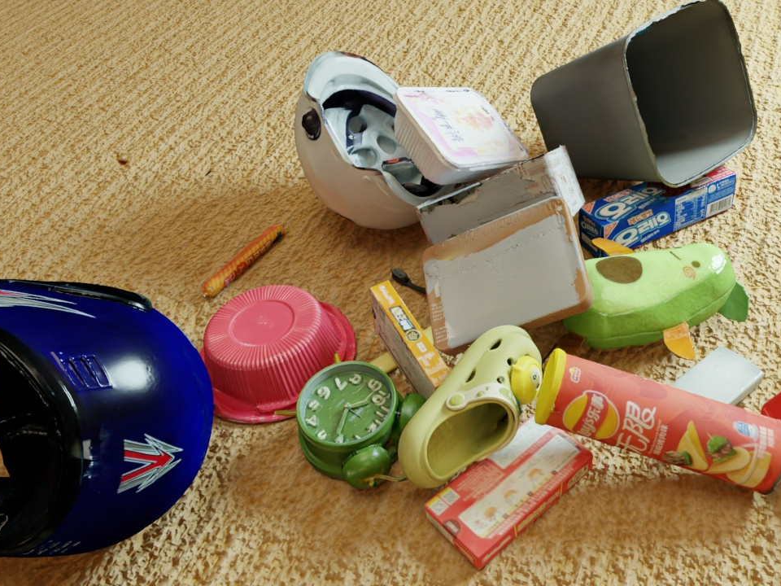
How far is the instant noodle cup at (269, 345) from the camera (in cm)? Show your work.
Edges: (201, 353), (356, 353)
Physical size ≈ 17.8 cm
Size in pixels = 356 - 201 = 155 px
Focal length ≈ 750 px
Depth = focal length × physical size / size in pixels = 750 × 17.8 / 155 = 86.1 cm
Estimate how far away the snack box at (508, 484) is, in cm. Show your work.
Edges: (447, 540), (566, 432)
Physical size ≈ 15.1 cm
Size in pixels = √((566 - 447)² + (540 - 432)²) = 161 px
Depth = focal length × physical size / size in pixels = 750 × 15.1 / 161 = 70.3 cm
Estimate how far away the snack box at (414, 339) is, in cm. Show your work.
Edges: (373, 285), (437, 387)
Physical size ≈ 12.8 cm
Size in pixels = √((437 - 373)² + (387 - 285)²) = 120 px
Depth = focal length × physical size / size in pixels = 750 × 12.8 / 120 = 80.0 cm
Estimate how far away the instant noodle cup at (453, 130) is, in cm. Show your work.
Edges: (397, 141), (520, 142)
Physical size ≈ 15.9 cm
Size in pixels = √((520 - 397)² + (142 - 141)²) = 123 px
Depth = focal length × physical size / size in pixels = 750 × 15.9 / 123 = 97.0 cm
